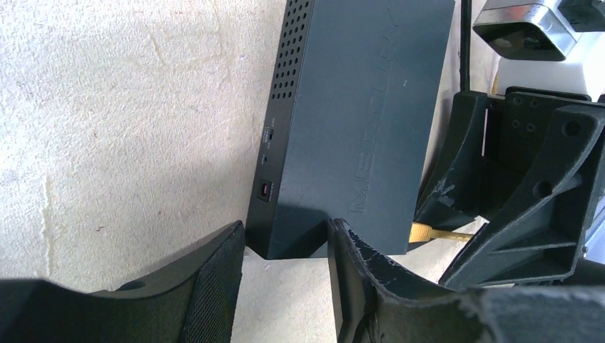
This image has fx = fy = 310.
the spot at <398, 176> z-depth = 0.17 m.
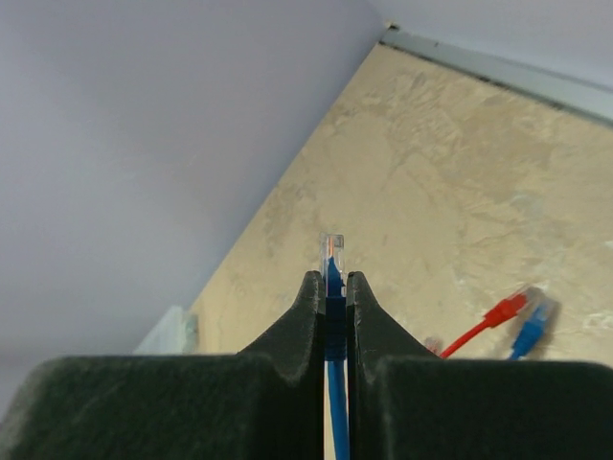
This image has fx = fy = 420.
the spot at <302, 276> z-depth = 0.53 m.
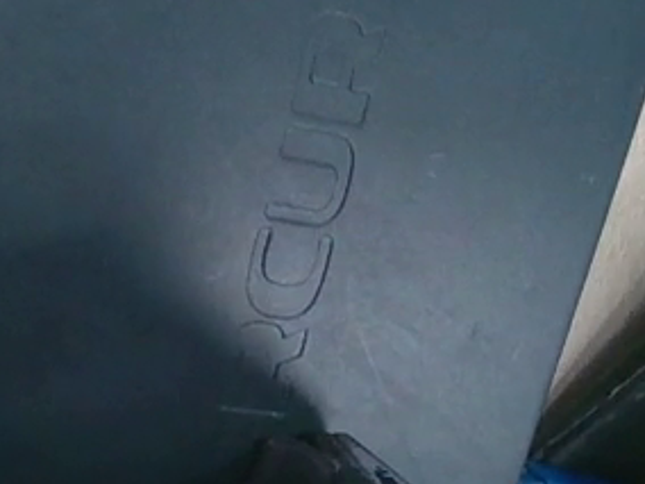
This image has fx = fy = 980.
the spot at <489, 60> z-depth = 0.15 m.
